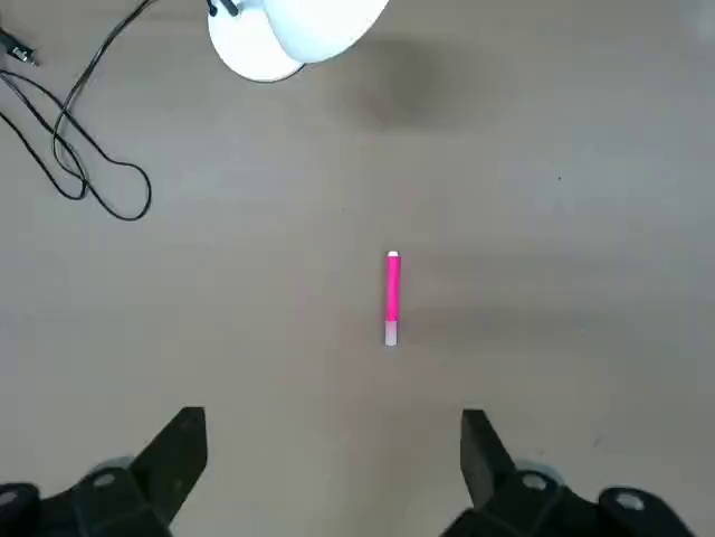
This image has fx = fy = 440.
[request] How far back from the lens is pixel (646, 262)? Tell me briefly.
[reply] The camera is 61.1 centimetres from pixel (646, 262).
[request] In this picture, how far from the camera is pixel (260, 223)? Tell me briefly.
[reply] 59.5 centimetres from the camera.
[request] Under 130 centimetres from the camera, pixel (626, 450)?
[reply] yes
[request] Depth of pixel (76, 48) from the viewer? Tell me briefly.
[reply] The depth is 55.9 centimetres.
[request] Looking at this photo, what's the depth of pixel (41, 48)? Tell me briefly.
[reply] The depth is 55.9 centimetres.
